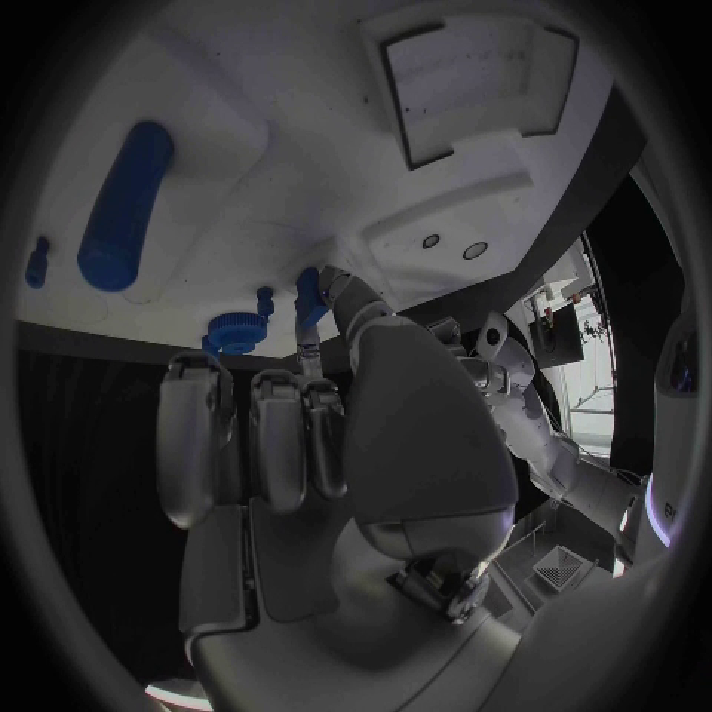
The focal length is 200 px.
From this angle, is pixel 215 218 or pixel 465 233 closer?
pixel 215 218

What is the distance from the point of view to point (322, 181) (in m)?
0.079

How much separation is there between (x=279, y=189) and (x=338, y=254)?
52 mm

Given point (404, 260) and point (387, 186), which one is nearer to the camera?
point (387, 186)

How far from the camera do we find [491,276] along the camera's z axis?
20.7 centimetres

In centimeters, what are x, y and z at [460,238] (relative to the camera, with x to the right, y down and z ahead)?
(8.0, -6.8, 12.2)

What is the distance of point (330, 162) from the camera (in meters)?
0.070

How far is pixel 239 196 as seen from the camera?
7.2 cm

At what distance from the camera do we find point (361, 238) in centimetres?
12.0

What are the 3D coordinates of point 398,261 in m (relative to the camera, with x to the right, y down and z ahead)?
(0.036, -0.056, 0.141)

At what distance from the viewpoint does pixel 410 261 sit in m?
0.144

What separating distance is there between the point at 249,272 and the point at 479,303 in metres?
0.365

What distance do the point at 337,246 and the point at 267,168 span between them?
0.058 meters

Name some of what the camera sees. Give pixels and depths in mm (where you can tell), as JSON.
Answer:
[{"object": "long blue cylinder", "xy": [122, 208]}, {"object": "board", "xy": [297, 89]}, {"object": "blue gear", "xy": [230, 331], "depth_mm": 166}, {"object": "small blue peg", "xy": [36, 263]}]

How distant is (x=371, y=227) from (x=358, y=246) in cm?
1.7

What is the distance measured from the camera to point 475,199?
89mm

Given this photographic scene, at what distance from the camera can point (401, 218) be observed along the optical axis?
10.5cm

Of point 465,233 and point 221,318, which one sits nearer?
point 465,233
